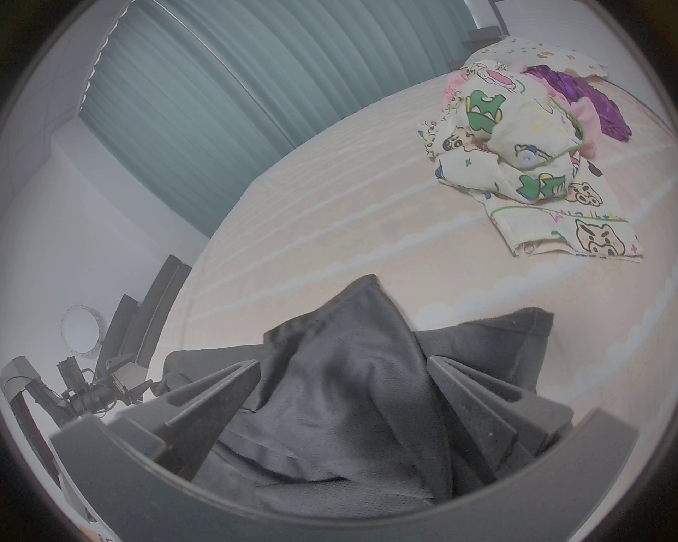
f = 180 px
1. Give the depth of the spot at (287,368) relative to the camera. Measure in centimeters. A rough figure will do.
Around 15 centimeters.
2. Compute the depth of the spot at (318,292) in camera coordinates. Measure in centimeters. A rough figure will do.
19 centimeters, roughly.
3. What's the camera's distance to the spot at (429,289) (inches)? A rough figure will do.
Around 5 inches.
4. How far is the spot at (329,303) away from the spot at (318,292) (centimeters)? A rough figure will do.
It comes to 3 centimeters.
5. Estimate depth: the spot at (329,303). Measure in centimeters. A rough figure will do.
I'd estimate 17 centimeters.
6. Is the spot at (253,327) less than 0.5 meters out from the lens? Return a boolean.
true
